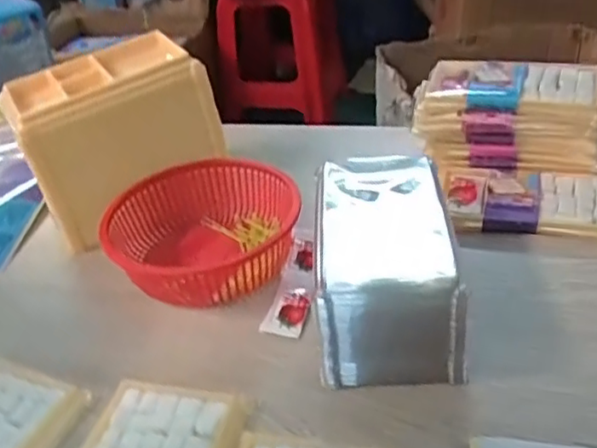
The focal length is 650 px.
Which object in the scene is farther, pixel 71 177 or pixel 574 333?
pixel 71 177

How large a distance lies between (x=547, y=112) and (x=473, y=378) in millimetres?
233

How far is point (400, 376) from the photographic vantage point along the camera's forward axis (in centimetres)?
35.3

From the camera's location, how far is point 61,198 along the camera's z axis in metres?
0.474

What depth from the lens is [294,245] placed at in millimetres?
473

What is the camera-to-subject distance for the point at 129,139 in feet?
1.629

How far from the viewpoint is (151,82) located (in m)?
0.482

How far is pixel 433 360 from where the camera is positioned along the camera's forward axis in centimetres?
34.7

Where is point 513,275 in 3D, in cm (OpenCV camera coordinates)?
(14.4, 3.4, 42.9)

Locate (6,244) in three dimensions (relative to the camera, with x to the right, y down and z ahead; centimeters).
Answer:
(-23.1, 1.6, 51.2)

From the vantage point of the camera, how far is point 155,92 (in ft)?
1.598

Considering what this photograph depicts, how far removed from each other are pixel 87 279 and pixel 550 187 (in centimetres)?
35.3

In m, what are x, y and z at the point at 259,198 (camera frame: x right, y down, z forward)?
(-0.031, -0.020, 0.510)

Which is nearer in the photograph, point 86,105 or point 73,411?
point 73,411

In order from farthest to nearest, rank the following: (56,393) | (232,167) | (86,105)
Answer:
(232,167), (86,105), (56,393)

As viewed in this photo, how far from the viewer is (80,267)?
1.642ft

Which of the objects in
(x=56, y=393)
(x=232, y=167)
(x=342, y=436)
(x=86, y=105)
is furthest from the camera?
(x=232, y=167)

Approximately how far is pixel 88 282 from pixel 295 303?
6.54 inches

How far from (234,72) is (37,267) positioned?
6.813 ft

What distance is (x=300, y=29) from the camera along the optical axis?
2.497 m

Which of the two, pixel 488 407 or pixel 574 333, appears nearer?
pixel 488 407

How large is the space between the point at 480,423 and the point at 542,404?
0.121ft

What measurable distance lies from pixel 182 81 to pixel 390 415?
288 millimetres
